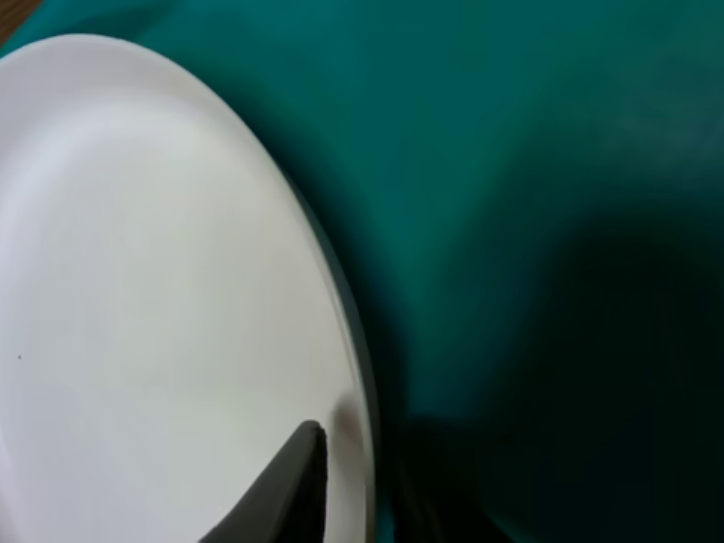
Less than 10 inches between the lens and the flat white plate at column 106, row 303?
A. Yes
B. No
A. Yes
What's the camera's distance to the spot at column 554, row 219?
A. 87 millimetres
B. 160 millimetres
A. 87 millimetres
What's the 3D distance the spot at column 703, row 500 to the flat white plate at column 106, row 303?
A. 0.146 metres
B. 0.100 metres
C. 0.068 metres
A. 0.146 metres
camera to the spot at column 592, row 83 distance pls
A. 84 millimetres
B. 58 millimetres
A. 84 millimetres
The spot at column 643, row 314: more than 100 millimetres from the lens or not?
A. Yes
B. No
B. No
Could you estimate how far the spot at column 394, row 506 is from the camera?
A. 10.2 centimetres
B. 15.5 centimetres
A. 10.2 centimetres
